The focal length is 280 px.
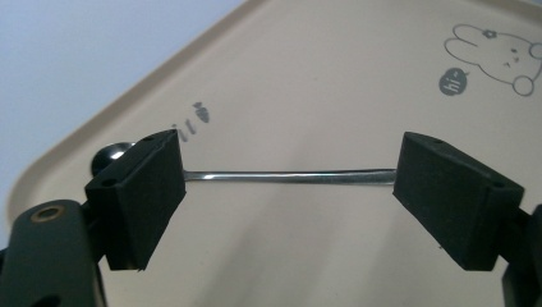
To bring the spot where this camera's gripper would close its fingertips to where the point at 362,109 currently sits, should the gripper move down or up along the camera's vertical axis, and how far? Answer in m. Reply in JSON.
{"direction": "up", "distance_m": 0.034}

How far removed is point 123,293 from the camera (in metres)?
0.143

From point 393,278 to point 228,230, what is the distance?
0.093m

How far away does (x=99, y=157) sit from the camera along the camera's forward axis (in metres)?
0.174

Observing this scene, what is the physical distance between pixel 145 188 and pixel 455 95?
22.1 cm

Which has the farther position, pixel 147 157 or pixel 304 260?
pixel 304 260

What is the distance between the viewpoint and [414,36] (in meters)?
0.238

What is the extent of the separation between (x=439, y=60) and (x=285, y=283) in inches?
8.17

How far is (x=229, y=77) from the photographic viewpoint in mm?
215

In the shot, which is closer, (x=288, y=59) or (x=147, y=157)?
(x=147, y=157)

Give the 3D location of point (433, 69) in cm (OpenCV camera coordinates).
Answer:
(12.9, -6.6, 21.8)

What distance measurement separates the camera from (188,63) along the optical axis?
0.220 meters

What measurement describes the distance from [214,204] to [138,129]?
7.9 centimetres

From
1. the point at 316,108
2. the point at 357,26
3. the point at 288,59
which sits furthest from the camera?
the point at 357,26

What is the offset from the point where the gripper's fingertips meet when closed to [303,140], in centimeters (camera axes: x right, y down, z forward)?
(1.2, -1.1, 7.5)

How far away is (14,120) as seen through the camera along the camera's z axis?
0.653 ft

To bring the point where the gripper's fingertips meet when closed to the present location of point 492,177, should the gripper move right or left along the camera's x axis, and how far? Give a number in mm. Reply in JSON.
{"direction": "right", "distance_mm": 46}

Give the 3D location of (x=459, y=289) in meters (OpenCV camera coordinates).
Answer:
(0.098, 0.071, 0.143)

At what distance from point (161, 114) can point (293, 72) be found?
0.341 feet

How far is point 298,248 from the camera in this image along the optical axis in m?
0.154

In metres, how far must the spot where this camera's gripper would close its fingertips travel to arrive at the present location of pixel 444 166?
0.051

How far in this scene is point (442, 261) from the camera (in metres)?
0.149

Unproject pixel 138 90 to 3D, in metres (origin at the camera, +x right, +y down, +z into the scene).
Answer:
(-0.096, -0.046, 0.200)

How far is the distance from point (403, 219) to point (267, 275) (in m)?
0.084

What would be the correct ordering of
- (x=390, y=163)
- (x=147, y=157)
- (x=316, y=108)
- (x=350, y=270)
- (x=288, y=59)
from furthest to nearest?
(x=288, y=59), (x=316, y=108), (x=390, y=163), (x=350, y=270), (x=147, y=157)

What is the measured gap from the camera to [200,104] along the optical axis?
0.202 m
